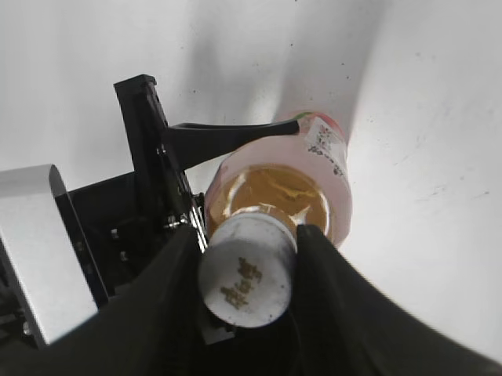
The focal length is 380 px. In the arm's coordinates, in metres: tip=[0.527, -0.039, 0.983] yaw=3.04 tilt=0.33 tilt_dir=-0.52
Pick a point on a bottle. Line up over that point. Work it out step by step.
Bottle: pixel (279, 183)
Going straight down, the gripper lands at: (249, 254)
Offset right in the picture ≈ 0.004 m
Offset up in the picture ≈ 0.017 m
Picture right, in the arm's axes = (cos(yaw), sin(yaw)) = (cos(3.04), sin(3.04)) = (-0.995, 0.101)
Picture up, in the arm's axes = (-sin(yaw), cos(yaw)) = (-0.101, -0.995)
Move = offset right × picture right + offset up × picture up = 0.004 × (-0.995, 0.101) + 0.017 × (-0.101, -0.995) = (-0.006, -0.017) m
Target = tip + move = (0.527, -0.039) + (-0.006, -0.017) = (0.521, -0.056) m
Distance to move = √((-0.006)² + (-0.017)²) = 0.018 m
Already lined up (within 0.02 m)? 0.018 < 0.02, so yes
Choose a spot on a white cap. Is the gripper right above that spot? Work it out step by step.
White cap: pixel (246, 266)
Going straight down, the gripper lands at: (249, 254)
Offset right in the picture ≈ 0.004 m
Offset up in the picture ≈ 0.006 m (as if seen from straight overhead; perspective puts the point's pixel below the landing spot)
Picture right, in the arm's axes = (cos(yaw), sin(yaw)) = (cos(3.04), sin(3.04)) = (-0.995, 0.101)
Picture up, in the arm's axes = (-sin(yaw), cos(yaw)) = (-0.101, -0.995)
Move = offset right × picture right + offset up × picture up = 0.004 × (-0.995, 0.101) + 0.006 × (-0.101, -0.995) = (-0.005, -0.006) m
Target = tip + move = (0.527, -0.039) + (-0.005, -0.006) = (0.522, -0.045) m
Distance to move = √((-0.005)² + (-0.006)²) = 0.008 m
Lined up (within 0.02 m)? 0.008 < 0.02, so yes
